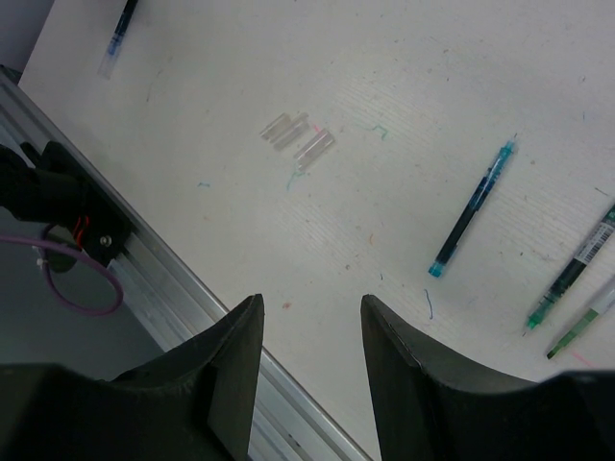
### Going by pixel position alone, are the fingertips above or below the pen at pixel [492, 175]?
below

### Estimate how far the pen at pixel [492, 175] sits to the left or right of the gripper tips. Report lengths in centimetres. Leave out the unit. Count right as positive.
13.4

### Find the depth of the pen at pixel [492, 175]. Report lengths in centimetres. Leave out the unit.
28.2

